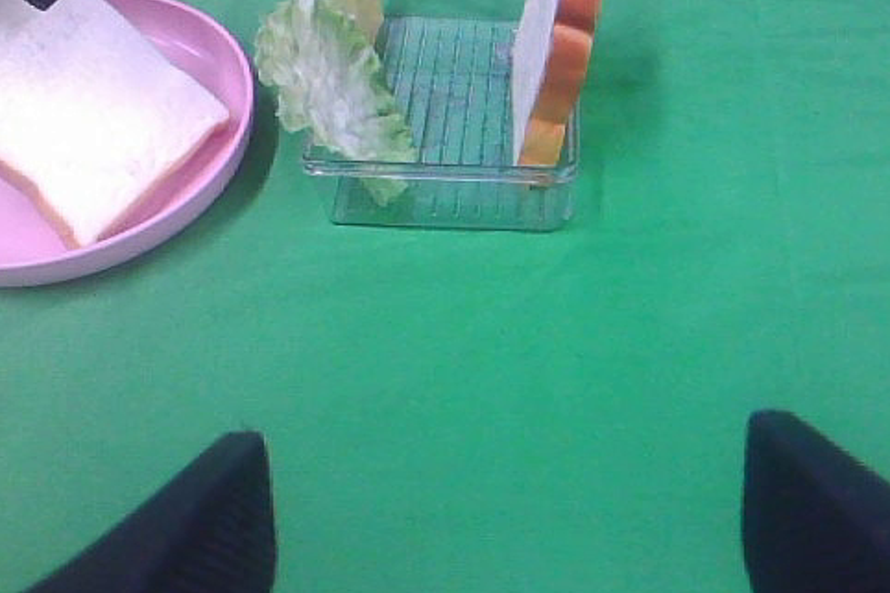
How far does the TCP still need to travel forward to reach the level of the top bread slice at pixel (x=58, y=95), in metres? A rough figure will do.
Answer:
0.37 m
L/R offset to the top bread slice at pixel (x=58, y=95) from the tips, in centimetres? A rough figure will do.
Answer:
Left 21 cm
